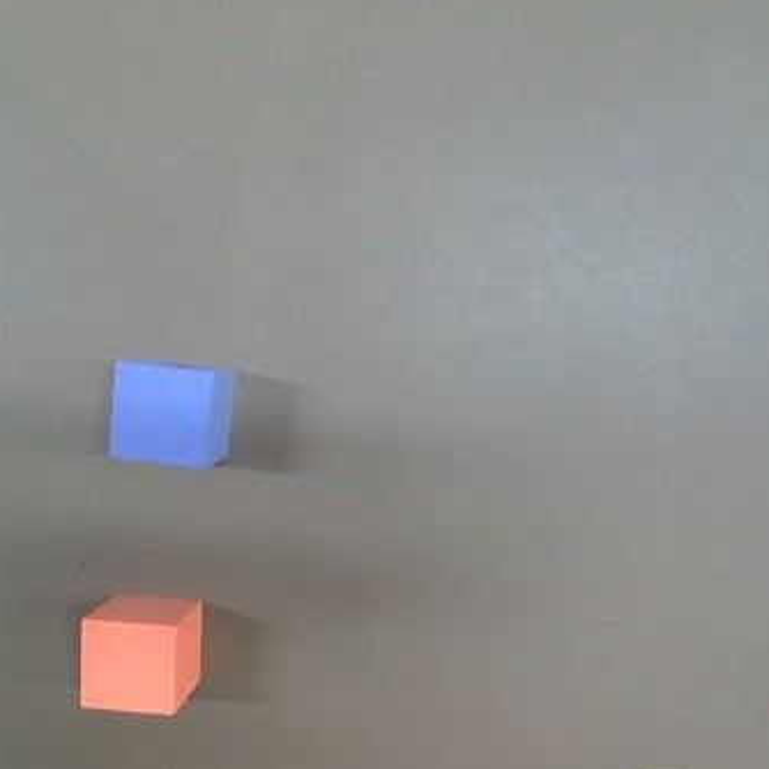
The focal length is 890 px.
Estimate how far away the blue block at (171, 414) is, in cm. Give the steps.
Real size ≈ 6.1 cm
Opposite edges: (167, 462), (176, 364)
Size in pixels = √((176 − 167)² + (462 − 364)²) = 98 px
Depth = focal length × real size ÷ size in pixels = 890 × 6.1 ÷ 98 = 55.4 cm
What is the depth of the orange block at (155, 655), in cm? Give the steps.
Real size ≈ 7.6 cm
Opposite edges: (82, 651), (199, 658)
Size in pixels = √((199 − 82)² + (658 − 651)²) = 117 px
Depth = focal length × real size ÷ size in pixels = 890 × 7.6 ÷ 117 = 57.8 cm
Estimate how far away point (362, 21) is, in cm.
55.9
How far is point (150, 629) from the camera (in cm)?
56.9
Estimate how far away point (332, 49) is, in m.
0.561
